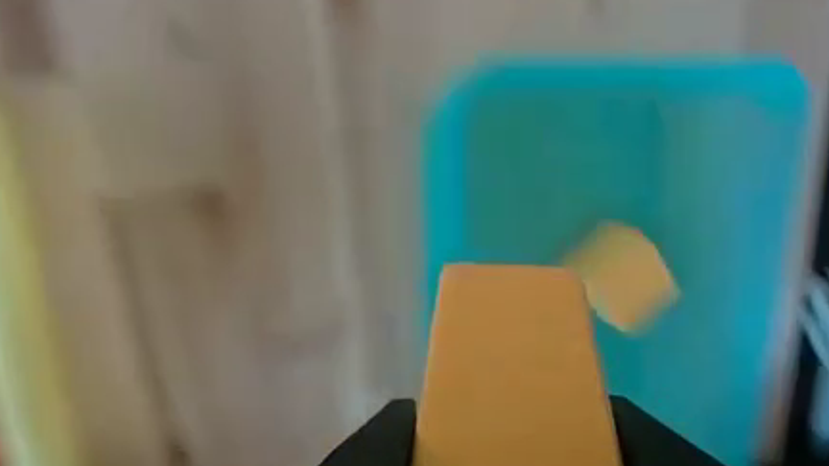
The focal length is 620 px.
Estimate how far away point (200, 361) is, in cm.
25.0
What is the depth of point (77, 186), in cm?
21.7
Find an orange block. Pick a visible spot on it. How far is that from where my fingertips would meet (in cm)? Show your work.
Where the fingertips would meet: pixel (505, 433), depth ≈ 11.0 cm
Orange block: pixel (513, 374), depth ≈ 9.9 cm
Ahead = object depth − fingertip depth = 9.9 − 11.0 = -1.1 cm
Right of the fingertips ≈ 0.0 cm
Down from the fingertips ≈ -1.1 cm
Total distance = √(ahead² + right² + down²) = √((-1.1)² + 0.0² + (-1.1)²) = 1.6 cm
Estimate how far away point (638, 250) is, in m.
0.259
